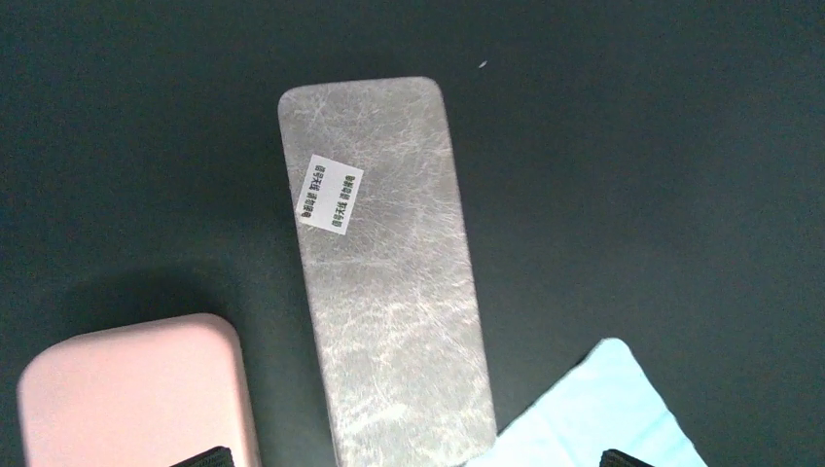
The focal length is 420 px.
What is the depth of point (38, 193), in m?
0.17
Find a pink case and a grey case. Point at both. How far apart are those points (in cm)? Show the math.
Pink case: at (132, 396), depth ≈ 14.8 cm
Grey case: at (387, 272), depth ≈ 16.5 cm
Gap across the image ≈ 9.9 cm
Depth gap = 16.5 - 14.8 = 1.7 cm
Straight-line distance = √(gap across the image² + depth gap²) = √(9.9² + 1.7²) = 10.0 cm
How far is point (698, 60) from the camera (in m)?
0.24
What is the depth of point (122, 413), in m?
0.15
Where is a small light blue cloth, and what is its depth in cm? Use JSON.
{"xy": [599, 413], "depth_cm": 22.6}
